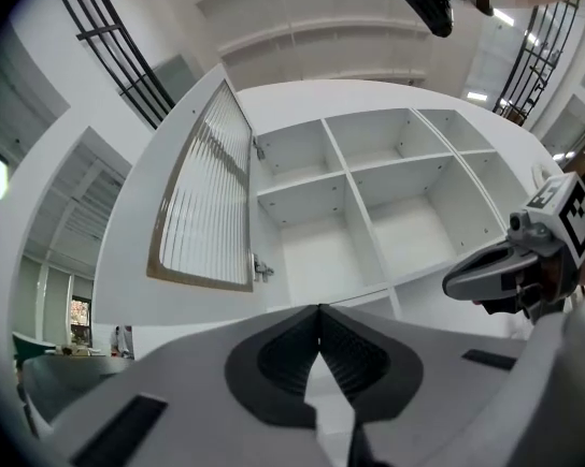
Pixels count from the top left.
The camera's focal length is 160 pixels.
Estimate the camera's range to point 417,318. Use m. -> Point 417,318 sits about 0.432 m away.
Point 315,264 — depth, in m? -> About 0.589 m.
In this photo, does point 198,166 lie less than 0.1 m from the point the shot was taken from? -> no
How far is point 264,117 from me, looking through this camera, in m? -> 1.092 m.
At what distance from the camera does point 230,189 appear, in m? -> That's 0.332 m.
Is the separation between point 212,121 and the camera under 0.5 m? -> yes
